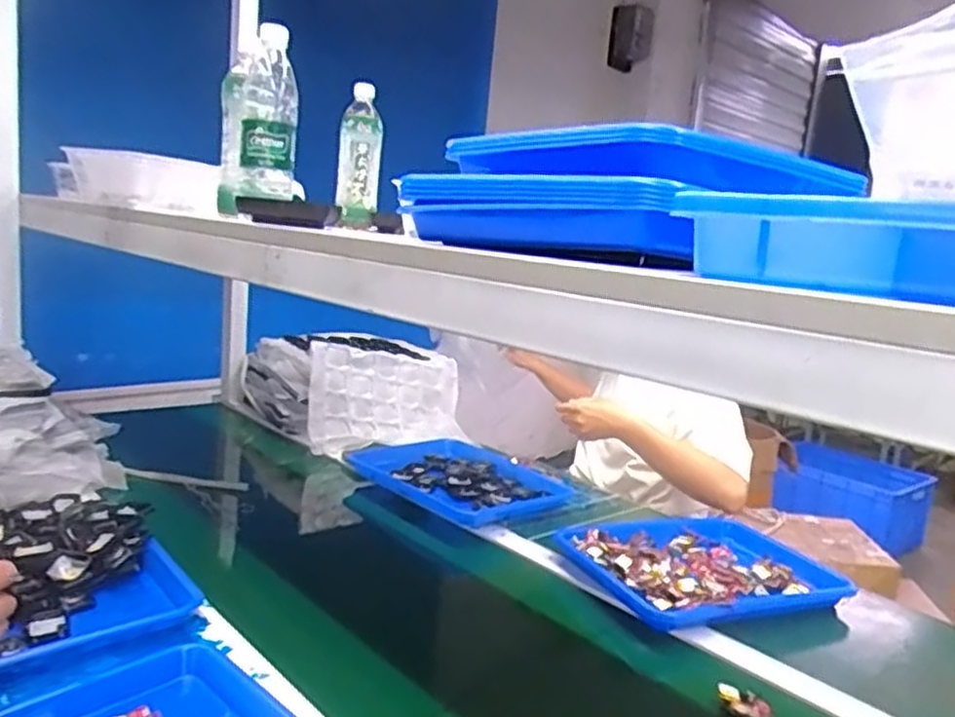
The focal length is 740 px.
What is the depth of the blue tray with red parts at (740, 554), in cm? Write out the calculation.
Edges: (554, 536), (856, 590)
True span ≈ 41.3 cm
Span in pixels = √((856 − 554)² + (590 − 536)²) = 307 px
Distance from the camera = focal length × true span / span in pixels = 740 × 41.3 / 307 = 99.6 cm
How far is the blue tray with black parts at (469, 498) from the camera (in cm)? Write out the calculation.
Edges: (344, 457), (574, 493)
True span ≈ 39.8 cm
Span in pixels = √((574 − 344)² + (493 − 457)²) = 233 px
Distance from the camera = focal length × true span / span in pixels = 740 × 39.8 / 233 = 126.4 cm
